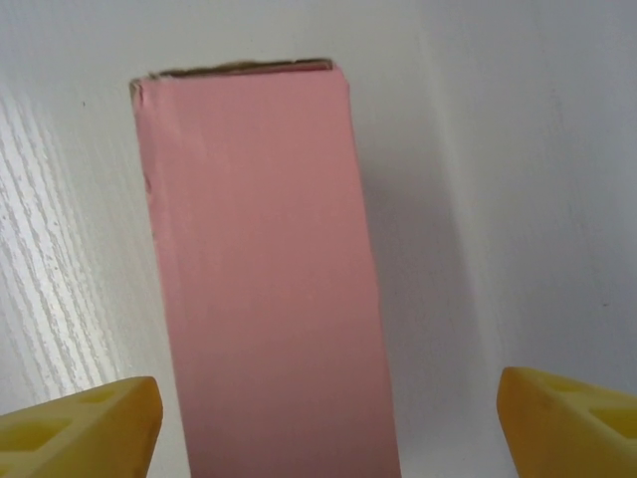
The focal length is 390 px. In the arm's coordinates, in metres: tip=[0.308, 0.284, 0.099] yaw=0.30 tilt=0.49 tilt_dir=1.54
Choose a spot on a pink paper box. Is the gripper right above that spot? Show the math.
Pink paper box: at (266, 261)
Spot straight below the gripper: (324, 386)
Offset right in the image ≈ -0.014 m
Offset up in the image ≈ 0.033 m
Image right, in the arm's axes = (cos(yaw), sin(yaw)) = (cos(0.30), sin(0.30)) = (0.955, 0.296)
Image up, in the arm's axes = (-sin(yaw), cos(yaw)) = (-0.296, 0.955)
Move = offset right × image right + offset up × image up = -0.014 × (0.955, 0.296) + 0.033 × (-0.296, 0.955) = (-0.023, 0.027) m
Target = tip + move = (0.308, 0.284) + (-0.023, 0.027) = (0.285, 0.311) m
Distance to move = √((-0.023)² + 0.027²) = 0.035 m
Lined up (within 0.02 m)? 0.035 ≥ 0.02, so no
